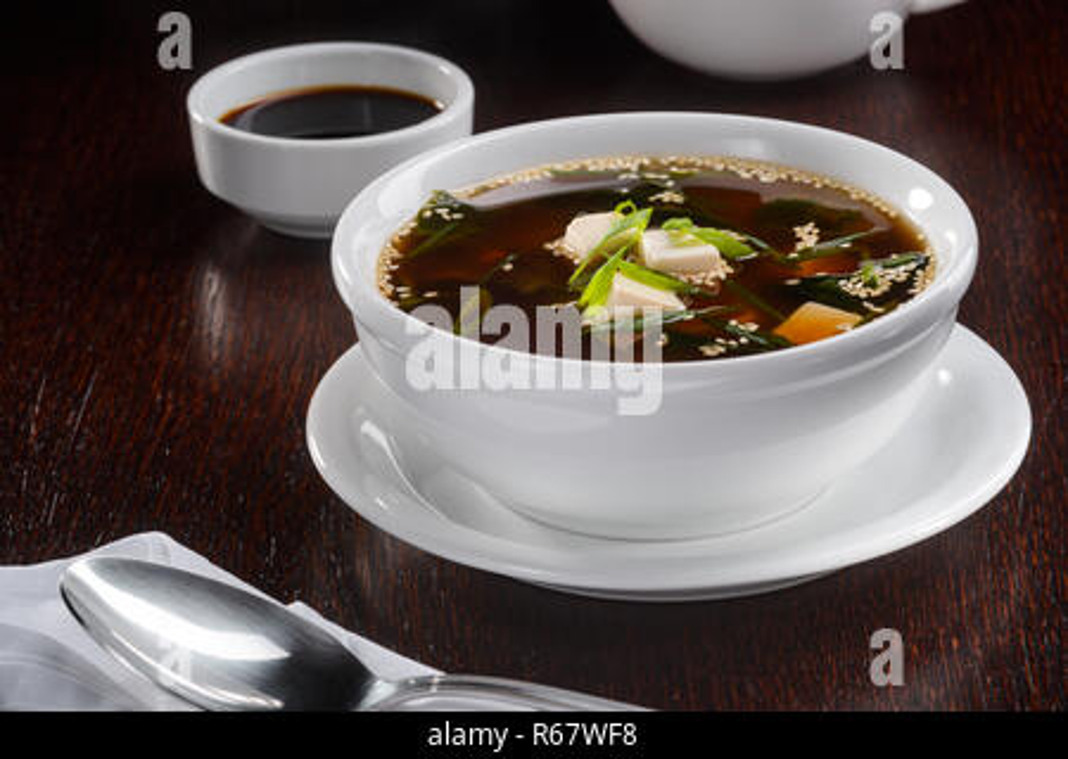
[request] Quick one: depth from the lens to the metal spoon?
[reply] 50.7 cm
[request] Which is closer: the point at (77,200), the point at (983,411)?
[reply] the point at (983,411)
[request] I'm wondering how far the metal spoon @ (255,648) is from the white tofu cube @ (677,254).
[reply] 14.9 cm
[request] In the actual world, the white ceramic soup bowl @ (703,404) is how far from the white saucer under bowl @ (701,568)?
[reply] 3.6 cm
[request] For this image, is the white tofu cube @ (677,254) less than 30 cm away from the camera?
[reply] nope
